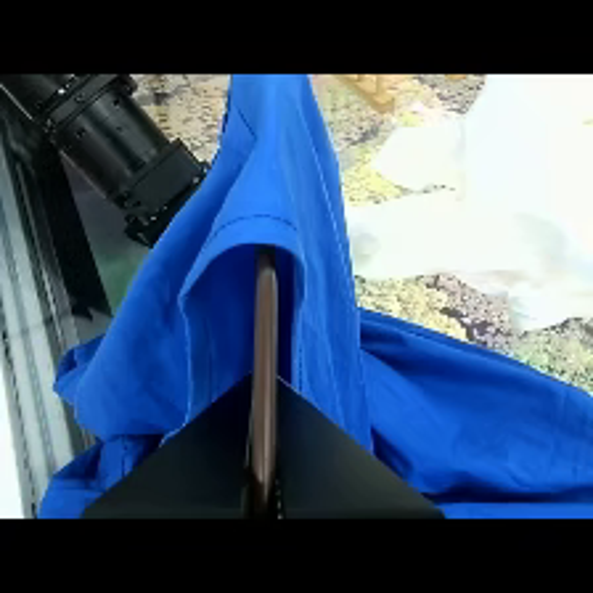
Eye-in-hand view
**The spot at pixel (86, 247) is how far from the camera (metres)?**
0.630 metres

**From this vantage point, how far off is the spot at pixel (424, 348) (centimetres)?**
42.6 centimetres

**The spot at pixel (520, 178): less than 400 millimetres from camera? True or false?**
False

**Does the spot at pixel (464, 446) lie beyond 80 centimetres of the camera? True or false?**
False

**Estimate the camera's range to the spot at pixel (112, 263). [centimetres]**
60.5 centimetres

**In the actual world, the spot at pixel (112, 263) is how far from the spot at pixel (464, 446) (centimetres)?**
37.8 centimetres

